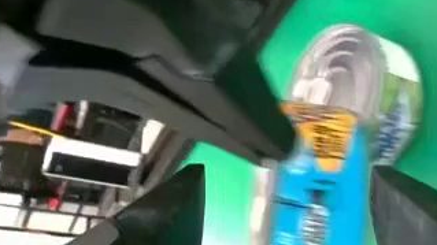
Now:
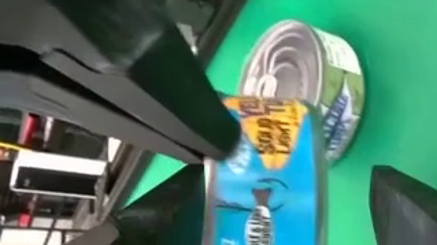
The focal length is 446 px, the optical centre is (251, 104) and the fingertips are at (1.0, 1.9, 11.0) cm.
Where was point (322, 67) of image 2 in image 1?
[378, 74]
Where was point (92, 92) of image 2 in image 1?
[174, 94]
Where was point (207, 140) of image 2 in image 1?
[272, 143]
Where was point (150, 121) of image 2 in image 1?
[225, 123]
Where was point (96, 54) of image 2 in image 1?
[187, 62]
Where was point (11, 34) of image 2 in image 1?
[118, 41]
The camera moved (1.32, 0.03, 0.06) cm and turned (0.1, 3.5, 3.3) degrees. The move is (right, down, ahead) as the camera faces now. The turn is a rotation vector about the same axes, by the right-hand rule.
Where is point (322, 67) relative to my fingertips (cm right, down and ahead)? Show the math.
Same point in image 1: (378, 74)
Lens distortion: small
Corrected for the turn = (378, 74) rotated by (-0.1, -3.5, -3.3) degrees = (347, 69)
Parallax in x = 347 - 322 = 25 px
Pixels from centre = 347 - 251 = 96 px
Depth = (focal length * move right - pixels from centre * move ahead) / parallax = (446 * 1.32 - 96 * 0.06) / 25 = (588.72 - 5.76) / 25 = 582.96 / 25 = 23.3 cm
Right of the camera = (x - centre x) * depth / focal length = (322 - 251) * 23.3 / 446 = 3.7 cm
Down from the camera = (y - centre y) * depth / focal length = (67 - 104) * 23.3 / 446 = -1.9 cm
From the fingertips = (right, down, depth) - fingertips = (3.7, -1.9, 23.3) - (1.0, 1.9, 11.0) = (2.7, -3.8, 12.3) cm
Between the fingers? no
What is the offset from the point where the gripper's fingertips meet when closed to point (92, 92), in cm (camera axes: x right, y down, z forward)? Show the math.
Same point in image 1: (174, 94)
Lens distortion: small
Corrected for the turn = (174, 94) rotated by (-0.1, -3.5, -3.3) degrees = (145, 100)
Parallax in x = 145 - 92 = 53 px
Pixels from centre = 145 - 251 = -106 px
Depth = (focal length * move right - pixels from centre * move ahead) / parallax = (446 * 1.32 - (-106) * 0.06) / 53 = (588.72 - (-6.36)) / 53 = 595.08 / 53 = 11.2 cm
Right of the camera = (x - centre x) * depth / focal length = (92 - 251) * 11.2 / 446 = -4.0 cm
Down from the camera = (y - centre y) * depth / focal length = (92 - 104) * 11.2 / 446 = -0.3 cm
From the fingertips = (right, down, depth) - fingertips = (-4.0, -0.3, 11.2) - (1.0, 1.9, 11.0) = (-5.0, -2.2, 0.2) cm
Between the fingers? no
